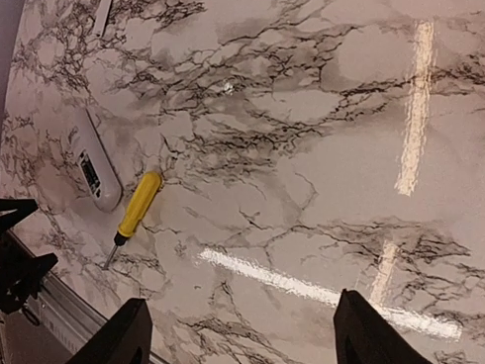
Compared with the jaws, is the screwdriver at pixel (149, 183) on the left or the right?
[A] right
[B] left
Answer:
[B] left
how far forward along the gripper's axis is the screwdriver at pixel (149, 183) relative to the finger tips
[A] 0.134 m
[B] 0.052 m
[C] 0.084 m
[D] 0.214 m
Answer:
[D] 0.214 m
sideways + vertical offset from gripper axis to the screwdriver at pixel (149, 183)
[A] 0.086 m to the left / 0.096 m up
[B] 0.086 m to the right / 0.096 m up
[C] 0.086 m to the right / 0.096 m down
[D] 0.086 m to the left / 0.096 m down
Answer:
[D] 0.086 m to the left / 0.096 m down
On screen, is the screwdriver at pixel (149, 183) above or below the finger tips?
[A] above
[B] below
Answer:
[A] above
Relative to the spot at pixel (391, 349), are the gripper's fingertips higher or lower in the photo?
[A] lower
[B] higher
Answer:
[B] higher
